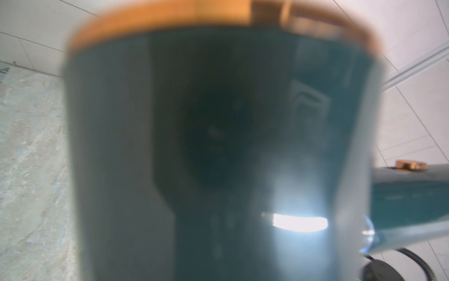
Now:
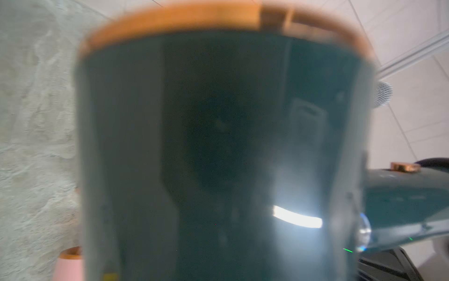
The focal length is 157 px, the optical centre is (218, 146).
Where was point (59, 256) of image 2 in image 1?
hidden
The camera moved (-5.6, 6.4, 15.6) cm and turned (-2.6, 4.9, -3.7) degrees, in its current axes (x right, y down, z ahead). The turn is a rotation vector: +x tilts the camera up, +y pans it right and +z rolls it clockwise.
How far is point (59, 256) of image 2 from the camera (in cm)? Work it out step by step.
Match in image 1: hidden, so can't triangulate
Depth by eye ≈ 19.3 cm
